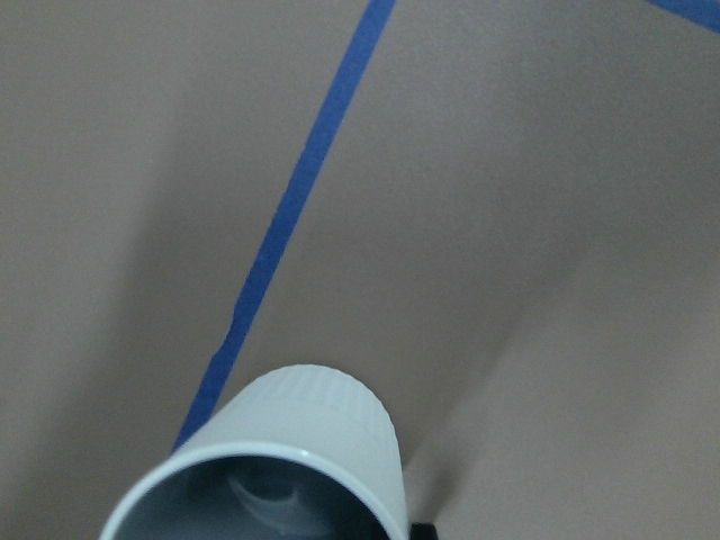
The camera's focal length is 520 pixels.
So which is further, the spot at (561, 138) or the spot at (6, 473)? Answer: the spot at (6, 473)
